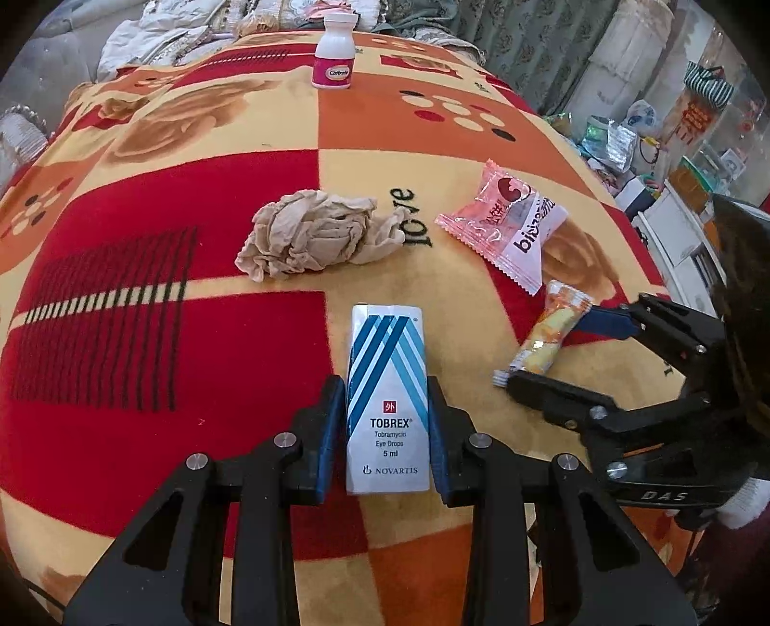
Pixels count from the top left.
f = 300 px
<question>What does the blue-striped white carton measure across? Reply in plain English.</question>
<answer>The span of the blue-striped white carton from edge to edge is 0.027 m.</answer>
<question>How much distance separates the camera from the smaller wrapper at 568,305? Reply in plain English.</question>
<answer>Relative to the camera, the smaller wrapper at 568,305 sits at a depth of 0.141 m.</answer>
<question>What's the depth to the blue-striped white carton? Reply in plain English.</question>
<answer>The distance from the camera to the blue-striped white carton comes out to 0.089 m.</answer>
